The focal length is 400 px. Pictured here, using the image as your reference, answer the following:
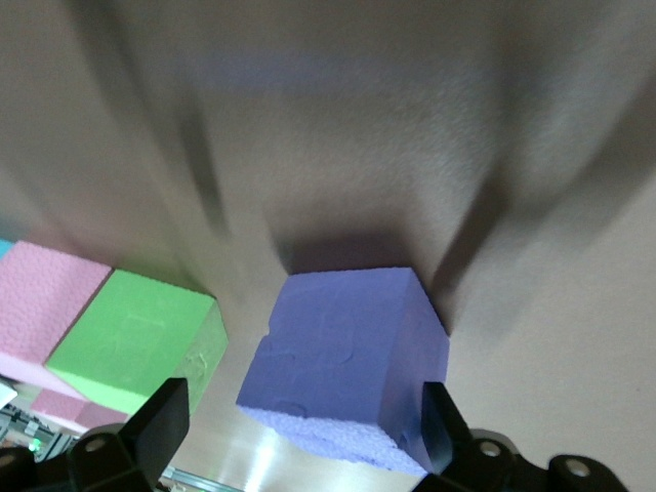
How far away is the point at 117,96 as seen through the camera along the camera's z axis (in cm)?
12.4

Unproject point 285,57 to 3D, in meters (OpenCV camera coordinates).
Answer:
(-0.011, -0.048, 0.099)

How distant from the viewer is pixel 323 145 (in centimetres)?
11.7

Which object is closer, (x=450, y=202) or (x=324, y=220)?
(x=450, y=202)

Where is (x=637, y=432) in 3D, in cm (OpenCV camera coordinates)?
(15.9, 9.4, 20.5)

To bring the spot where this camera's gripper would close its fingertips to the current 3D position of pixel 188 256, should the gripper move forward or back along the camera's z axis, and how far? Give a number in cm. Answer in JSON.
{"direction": "forward", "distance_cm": 2.6}

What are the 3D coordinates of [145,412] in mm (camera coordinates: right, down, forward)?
(-58, 50, 122)

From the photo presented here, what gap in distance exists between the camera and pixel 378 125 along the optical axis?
10.7cm

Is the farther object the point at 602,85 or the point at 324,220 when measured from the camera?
the point at 324,220

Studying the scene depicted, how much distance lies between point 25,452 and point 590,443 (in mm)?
273

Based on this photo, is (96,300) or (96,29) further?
(96,300)

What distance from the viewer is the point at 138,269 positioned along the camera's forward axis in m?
0.217

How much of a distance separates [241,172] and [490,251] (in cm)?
8.8

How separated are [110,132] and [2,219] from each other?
5.10 inches

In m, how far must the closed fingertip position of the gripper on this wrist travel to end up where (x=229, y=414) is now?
0.309

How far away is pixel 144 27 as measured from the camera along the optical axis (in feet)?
0.337

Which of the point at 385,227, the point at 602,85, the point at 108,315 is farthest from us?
the point at 108,315

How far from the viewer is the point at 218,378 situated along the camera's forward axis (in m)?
0.336

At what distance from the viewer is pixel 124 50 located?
110 millimetres

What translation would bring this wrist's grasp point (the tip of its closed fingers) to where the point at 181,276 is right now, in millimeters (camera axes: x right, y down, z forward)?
(-68, -49, 44)

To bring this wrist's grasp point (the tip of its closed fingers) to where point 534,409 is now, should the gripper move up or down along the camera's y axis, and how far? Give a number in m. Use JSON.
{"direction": "down", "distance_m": 0.025}

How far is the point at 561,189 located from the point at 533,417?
0.172 m

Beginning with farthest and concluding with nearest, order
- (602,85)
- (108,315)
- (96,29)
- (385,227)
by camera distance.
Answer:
(108,315) → (385,227) → (96,29) → (602,85)

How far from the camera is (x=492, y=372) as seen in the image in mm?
197

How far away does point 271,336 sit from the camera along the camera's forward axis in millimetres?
157

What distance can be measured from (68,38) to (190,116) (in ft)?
0.124

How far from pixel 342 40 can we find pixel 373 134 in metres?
0.026
